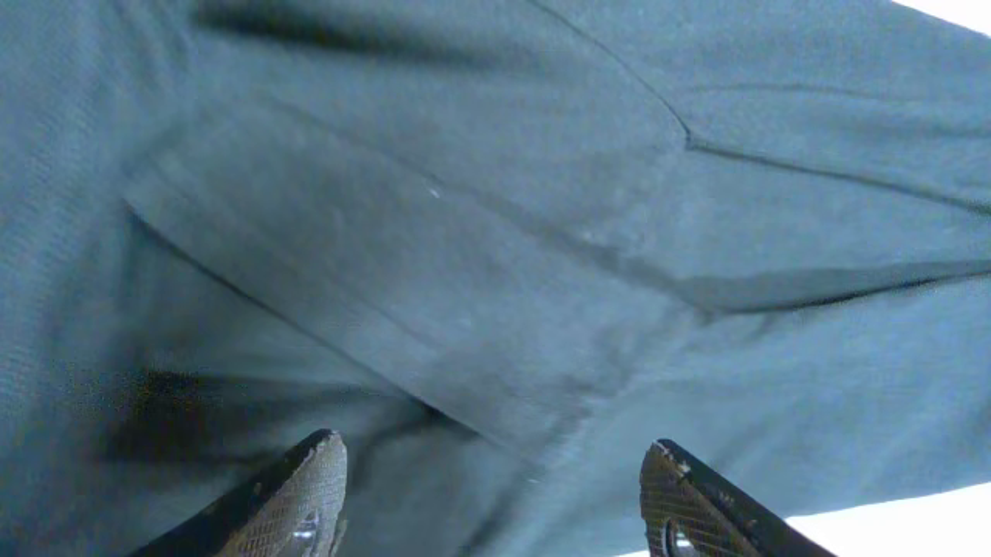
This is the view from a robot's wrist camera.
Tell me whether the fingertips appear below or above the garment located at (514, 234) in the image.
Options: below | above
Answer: below
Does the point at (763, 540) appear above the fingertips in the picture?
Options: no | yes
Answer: no
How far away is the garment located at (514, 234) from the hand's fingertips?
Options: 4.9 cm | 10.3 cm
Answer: 10.3 cm
